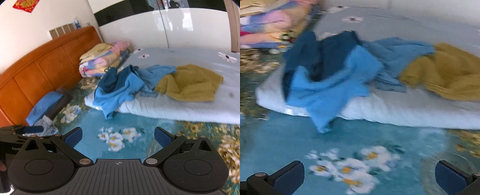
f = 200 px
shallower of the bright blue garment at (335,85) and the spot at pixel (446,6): The bright blue garment at (335,85)
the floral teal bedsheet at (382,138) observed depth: 56 centimeters
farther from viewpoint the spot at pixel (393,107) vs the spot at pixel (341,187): The spot at pixel (393,107)
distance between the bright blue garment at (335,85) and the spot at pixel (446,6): 146 centimeters
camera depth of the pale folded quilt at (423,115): 56 centimeters
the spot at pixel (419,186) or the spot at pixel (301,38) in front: The spot at pixel (419,186)
